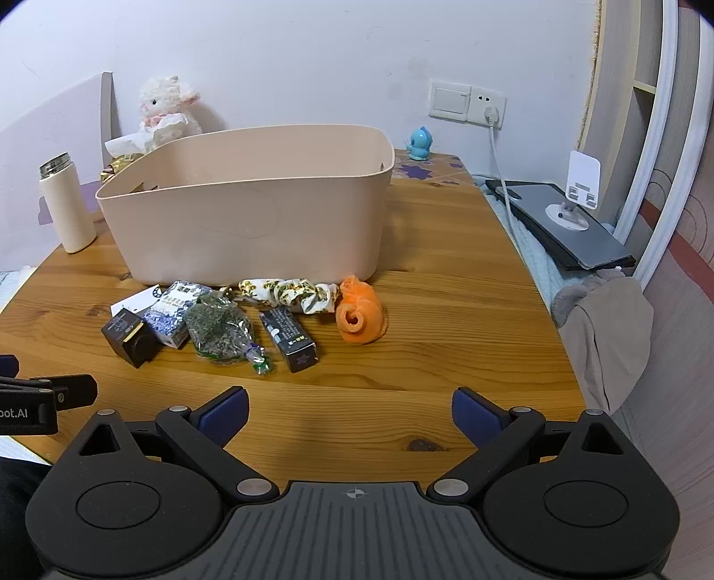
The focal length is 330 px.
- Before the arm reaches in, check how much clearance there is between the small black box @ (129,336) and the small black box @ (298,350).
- 0.093 m
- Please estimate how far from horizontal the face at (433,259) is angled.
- 0 degrees
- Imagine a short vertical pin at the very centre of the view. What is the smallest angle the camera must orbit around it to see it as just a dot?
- 50 degrees
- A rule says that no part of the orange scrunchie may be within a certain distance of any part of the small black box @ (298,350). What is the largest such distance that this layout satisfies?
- 0.023 m
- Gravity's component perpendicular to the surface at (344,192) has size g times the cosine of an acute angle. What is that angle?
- 84 degrees
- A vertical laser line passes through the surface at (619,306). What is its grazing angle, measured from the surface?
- 59 degrees
